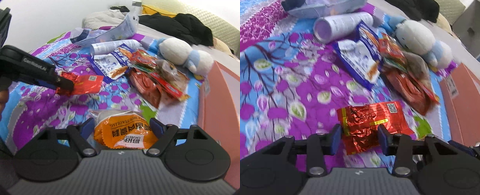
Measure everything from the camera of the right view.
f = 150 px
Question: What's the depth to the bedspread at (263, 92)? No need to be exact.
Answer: approx. 163 mm

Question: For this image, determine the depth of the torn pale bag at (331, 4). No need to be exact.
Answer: approx. 262 mm

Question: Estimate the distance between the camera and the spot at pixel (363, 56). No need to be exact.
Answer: approx. 293 mm

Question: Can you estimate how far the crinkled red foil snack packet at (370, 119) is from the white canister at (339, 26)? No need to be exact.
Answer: approx. 219 mm

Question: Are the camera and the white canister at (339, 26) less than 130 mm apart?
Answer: no

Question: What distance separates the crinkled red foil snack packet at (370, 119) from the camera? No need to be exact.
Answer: approx. 152 mm

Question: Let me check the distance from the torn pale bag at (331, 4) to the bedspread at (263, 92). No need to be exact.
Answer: approx. 227 mm

